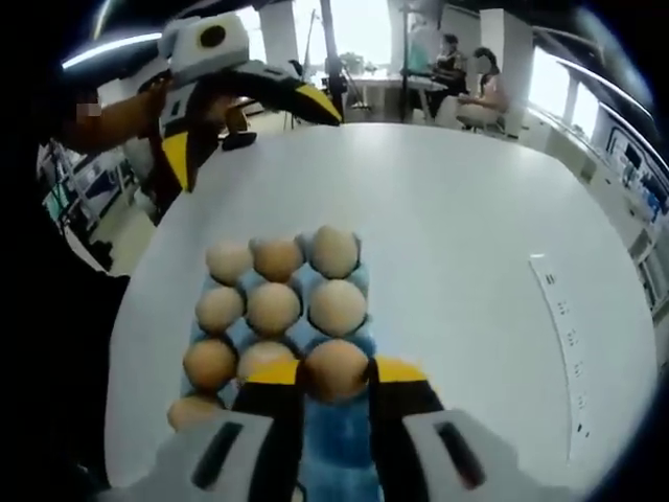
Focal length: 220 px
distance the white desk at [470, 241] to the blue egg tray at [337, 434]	24 centimetres
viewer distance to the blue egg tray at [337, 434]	10 centimetres
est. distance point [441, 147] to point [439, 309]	38 centimetres
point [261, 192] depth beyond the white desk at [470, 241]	9 centimetres
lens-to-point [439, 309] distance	18 centimetres
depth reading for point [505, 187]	30 centimetres
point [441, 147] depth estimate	39 centimetres
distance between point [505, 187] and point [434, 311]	31 centimetres
